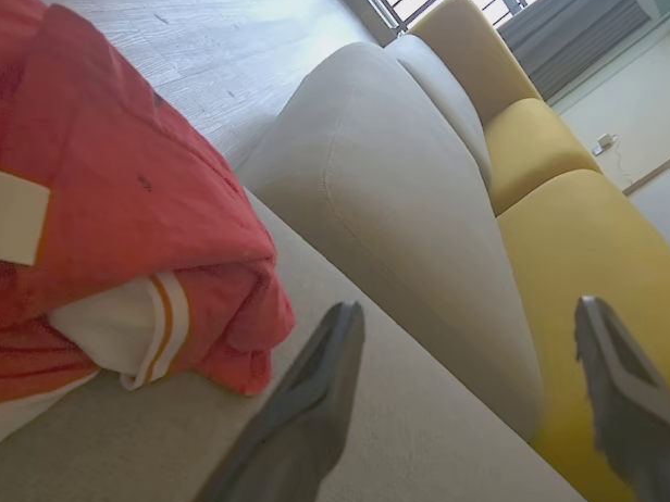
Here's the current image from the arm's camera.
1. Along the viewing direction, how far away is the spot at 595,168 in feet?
~5.2 feet
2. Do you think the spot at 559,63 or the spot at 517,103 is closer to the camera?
the spot at 517,103
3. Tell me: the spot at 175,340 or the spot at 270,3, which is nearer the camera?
the spot at 175,340
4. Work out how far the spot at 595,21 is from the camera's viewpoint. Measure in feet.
~9.3 feet
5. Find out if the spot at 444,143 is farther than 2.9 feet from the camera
yes
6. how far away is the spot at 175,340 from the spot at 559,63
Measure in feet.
~10.8 feet
